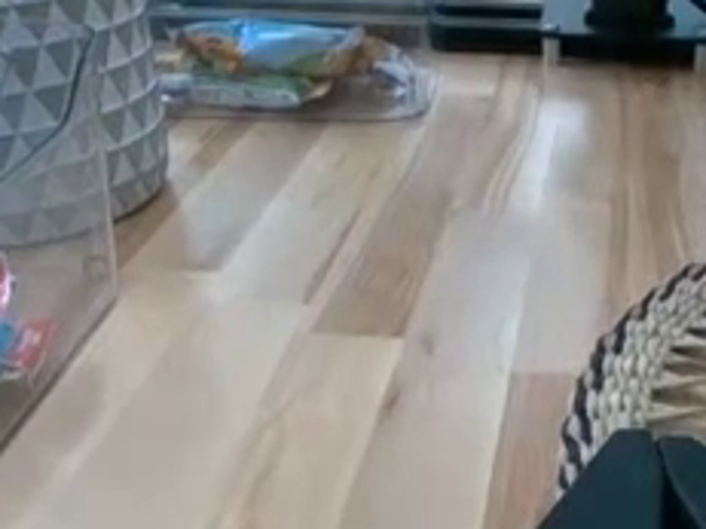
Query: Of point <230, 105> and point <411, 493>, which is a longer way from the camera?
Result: point <230, 105>
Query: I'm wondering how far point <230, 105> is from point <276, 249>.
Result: about 0.196m
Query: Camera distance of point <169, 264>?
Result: about 0.472m
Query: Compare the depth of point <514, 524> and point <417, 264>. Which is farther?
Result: point <417, 264>
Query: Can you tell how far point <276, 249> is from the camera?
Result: about 0.480m
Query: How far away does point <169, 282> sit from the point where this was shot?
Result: about 0.458m
